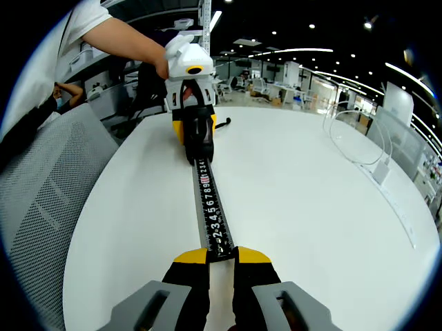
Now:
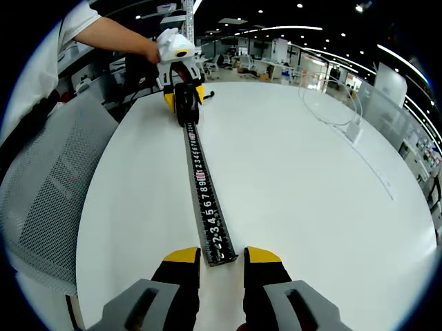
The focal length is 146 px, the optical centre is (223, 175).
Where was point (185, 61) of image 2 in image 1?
[199, 80]
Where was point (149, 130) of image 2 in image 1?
[150, 164]
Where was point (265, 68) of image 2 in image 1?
[277, 92]
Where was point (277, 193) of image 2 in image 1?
[310, 274]
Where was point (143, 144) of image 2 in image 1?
[140, 184]
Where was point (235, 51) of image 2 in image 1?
[248, 73]
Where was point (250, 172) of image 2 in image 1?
[280, 246]
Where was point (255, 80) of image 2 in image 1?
[267, 104]
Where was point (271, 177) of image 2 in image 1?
[305, 252]
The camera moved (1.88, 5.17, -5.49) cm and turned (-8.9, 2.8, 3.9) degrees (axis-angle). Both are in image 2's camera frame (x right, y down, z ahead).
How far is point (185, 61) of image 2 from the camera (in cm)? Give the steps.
Match in image 1: (199, 80)
Lens distortion: too large to triangulate
Estimated depth ~ 26.5 cm
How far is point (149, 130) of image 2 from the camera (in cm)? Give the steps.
Match in image 1: (150, 164)
Lens distortion: too large to triangulate
Estimated depth ~ 28.0 cm
